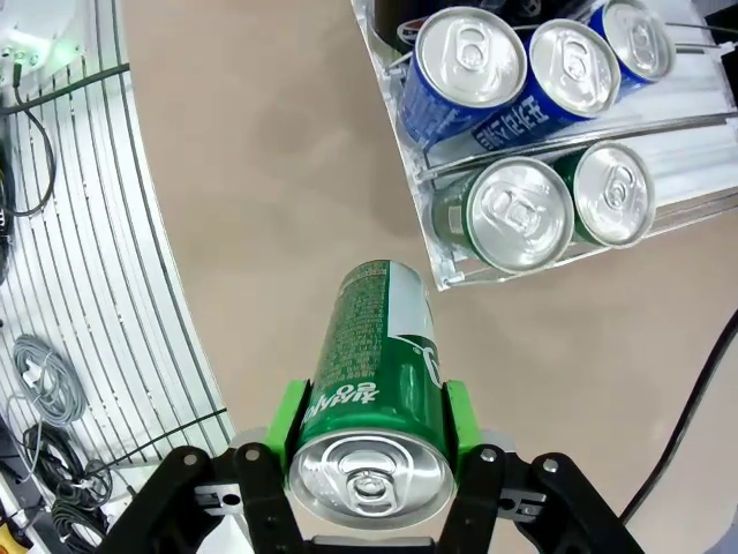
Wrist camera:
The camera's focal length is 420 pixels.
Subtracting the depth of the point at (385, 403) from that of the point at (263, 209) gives 20.8 centimeters.
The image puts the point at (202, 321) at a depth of 32.9 centimeters.
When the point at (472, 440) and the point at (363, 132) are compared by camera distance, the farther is the point at (363, 132).
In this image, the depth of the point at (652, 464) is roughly 35.1 centimeters.
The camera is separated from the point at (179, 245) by 31.9 centimeters.
